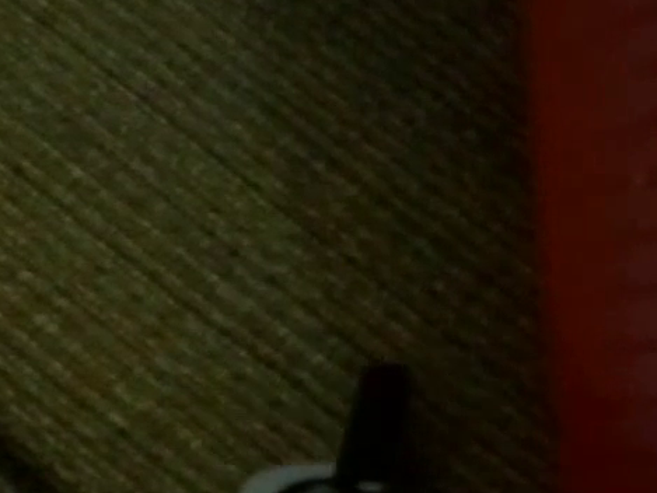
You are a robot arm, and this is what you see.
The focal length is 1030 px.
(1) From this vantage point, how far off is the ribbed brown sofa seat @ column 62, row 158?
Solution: roughly 0.173 meters
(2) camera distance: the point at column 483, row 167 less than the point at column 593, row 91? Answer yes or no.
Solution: no
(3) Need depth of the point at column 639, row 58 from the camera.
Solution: roughly 0.120 meters
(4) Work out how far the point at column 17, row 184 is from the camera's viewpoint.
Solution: roughly 0.171 meters
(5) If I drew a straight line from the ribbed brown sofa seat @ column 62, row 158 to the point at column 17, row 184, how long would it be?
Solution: roughly 0.008 meters
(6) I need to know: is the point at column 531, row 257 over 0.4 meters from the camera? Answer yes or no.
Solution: no
